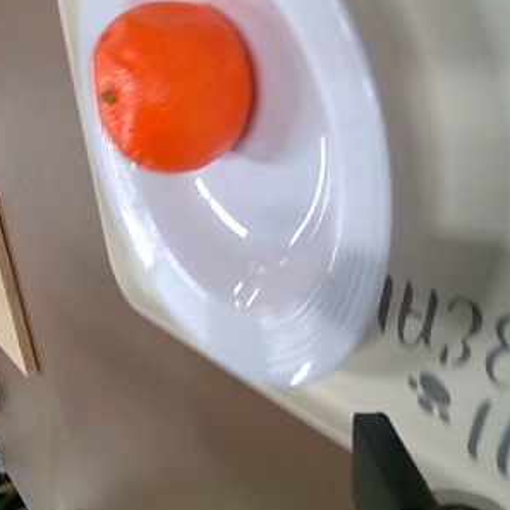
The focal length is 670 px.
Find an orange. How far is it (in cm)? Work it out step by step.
Location: (172, 86)
Opposite edges: (158, 2), (192, 169)
Span in pixels = sqrt((192 - 158)**2 + (169 - 2)**2) = 170 px
Physical span ~ 7.3 cm
Depth = focal length * physical span / span in pixels = 670 * 7.3 / 170 = 28.8 cm
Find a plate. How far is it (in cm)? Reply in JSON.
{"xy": [309, 265], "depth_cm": 29.7}
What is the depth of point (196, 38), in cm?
27.5
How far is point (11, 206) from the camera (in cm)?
74.4
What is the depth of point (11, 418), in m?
1.123
